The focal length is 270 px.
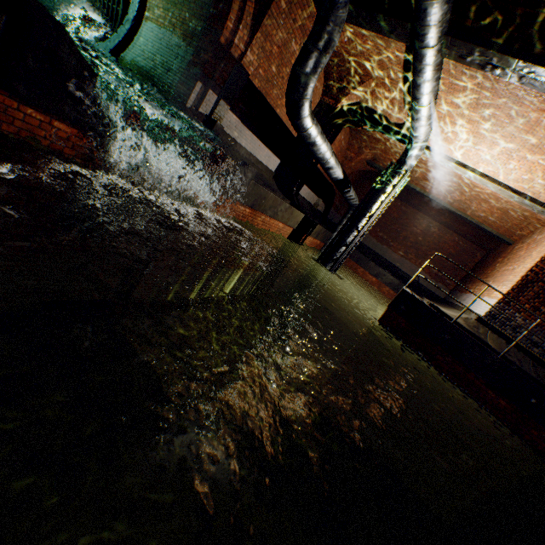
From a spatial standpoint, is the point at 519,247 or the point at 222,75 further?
the point at 519,247

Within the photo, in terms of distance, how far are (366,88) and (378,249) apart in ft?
39.5

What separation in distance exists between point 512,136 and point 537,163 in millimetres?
1072

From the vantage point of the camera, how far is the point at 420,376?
7.52m

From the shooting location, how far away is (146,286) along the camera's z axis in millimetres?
7090

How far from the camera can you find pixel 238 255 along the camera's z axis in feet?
31.1

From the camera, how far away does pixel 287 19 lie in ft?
23.0

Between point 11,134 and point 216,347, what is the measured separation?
7.06 m

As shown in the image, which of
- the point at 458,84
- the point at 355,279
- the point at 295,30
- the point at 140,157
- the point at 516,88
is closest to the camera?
the point at 140,157

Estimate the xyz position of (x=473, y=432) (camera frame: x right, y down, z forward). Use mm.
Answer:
(5145, 4079, 6961)

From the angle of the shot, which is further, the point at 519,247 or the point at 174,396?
the point at 519,247

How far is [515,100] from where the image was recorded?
5965mm

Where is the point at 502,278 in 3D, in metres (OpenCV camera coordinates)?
(8.29, 0.20, 9.81)

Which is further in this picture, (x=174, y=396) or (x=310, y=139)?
(x=310, y=139)

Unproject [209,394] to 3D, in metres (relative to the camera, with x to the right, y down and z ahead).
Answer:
(-1.68, 3.29, 7.33)

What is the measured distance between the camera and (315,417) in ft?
27.1

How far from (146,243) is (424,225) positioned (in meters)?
18.0

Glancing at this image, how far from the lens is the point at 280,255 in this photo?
1217 cm

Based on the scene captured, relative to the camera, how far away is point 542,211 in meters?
8.47

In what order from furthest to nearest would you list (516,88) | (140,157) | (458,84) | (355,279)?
1. (355,279)
2. (458,84)
3. (516,88)
4. (140,157)

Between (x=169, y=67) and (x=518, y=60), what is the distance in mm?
8809

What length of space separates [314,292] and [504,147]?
24.0 ft

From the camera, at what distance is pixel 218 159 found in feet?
20.6
